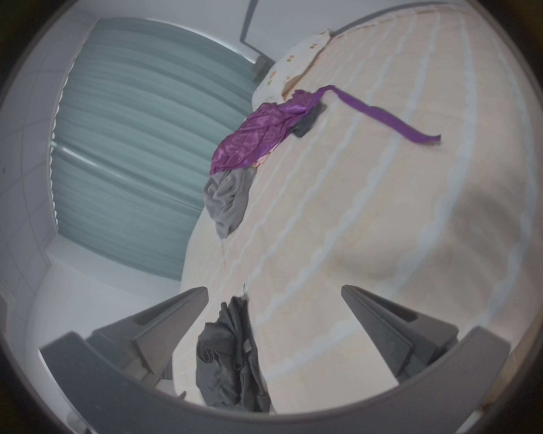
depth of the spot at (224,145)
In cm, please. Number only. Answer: 43.0
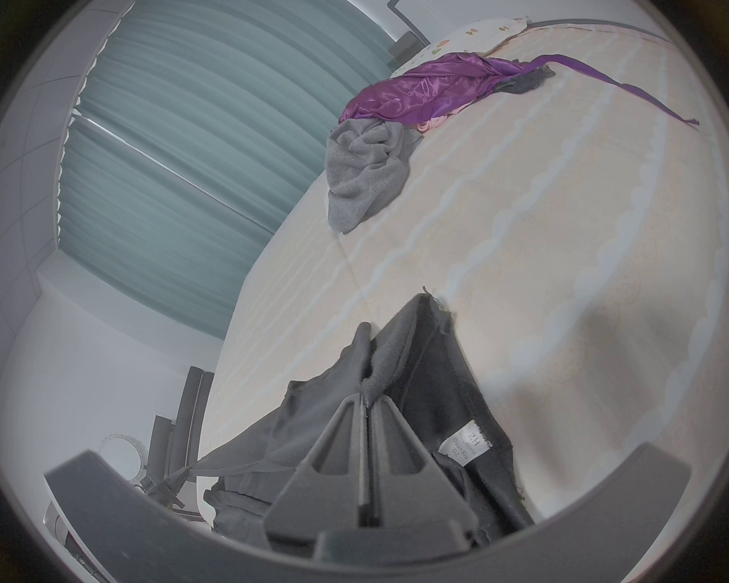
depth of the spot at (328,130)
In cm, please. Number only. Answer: 114.3
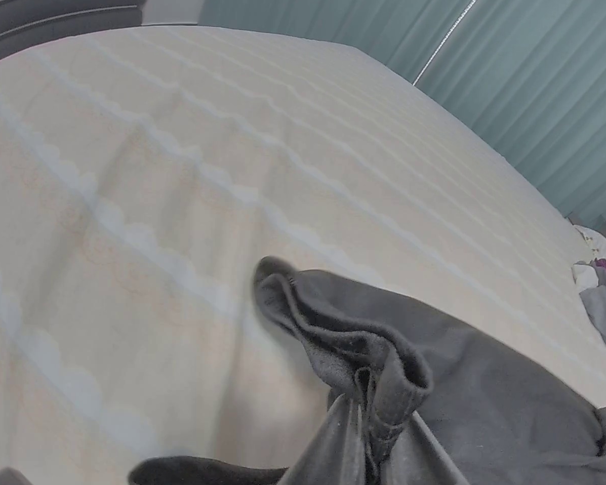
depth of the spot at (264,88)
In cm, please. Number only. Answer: 33.2
